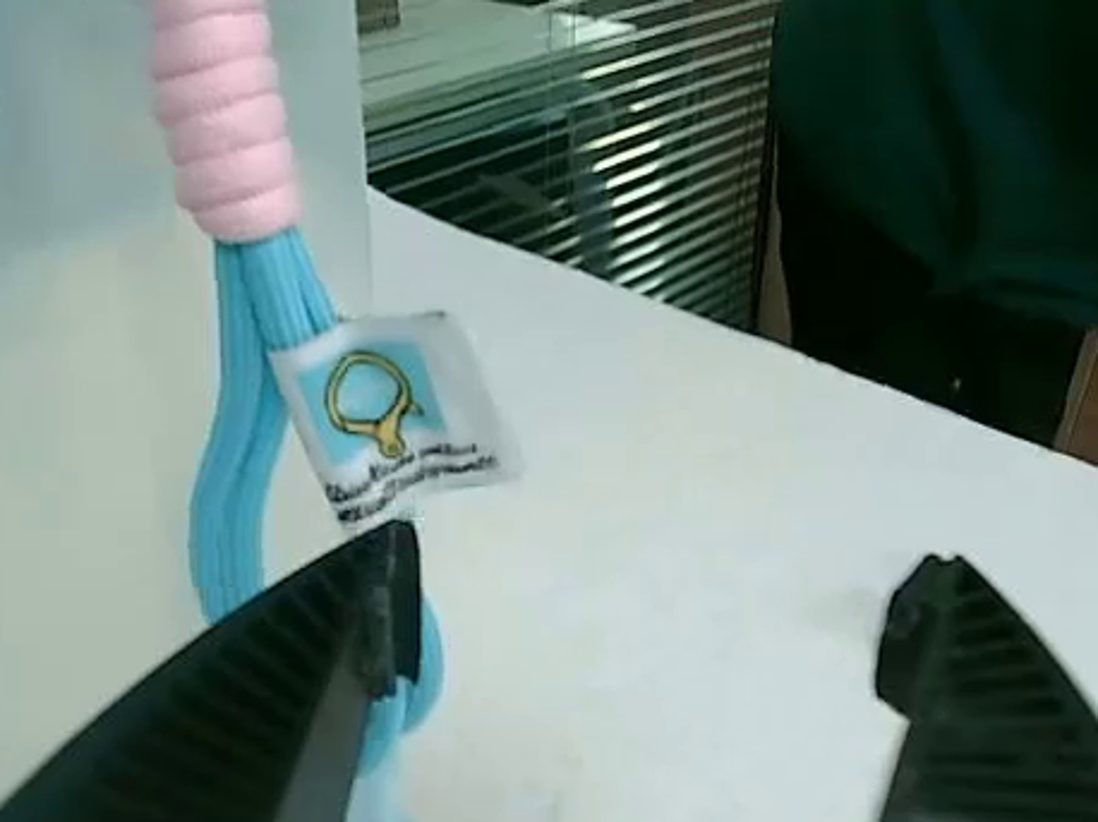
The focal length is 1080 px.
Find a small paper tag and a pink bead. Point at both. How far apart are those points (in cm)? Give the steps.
Small paper tag: at (396, 418), depth ≈ 14.4 cm
Pink bead: at (219, 109), depth ≈ 12.6 cm
Difference across the image ≈ 4.1 cm
Depth difference = 14.4 - 12.6 = 1.8 cm
Distance = √(difference across the image² + depth difference²) = √(4.1² + 1.8²) = 4.5 cm
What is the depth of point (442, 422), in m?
0.145
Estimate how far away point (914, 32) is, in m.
0.689
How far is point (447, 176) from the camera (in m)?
0.906
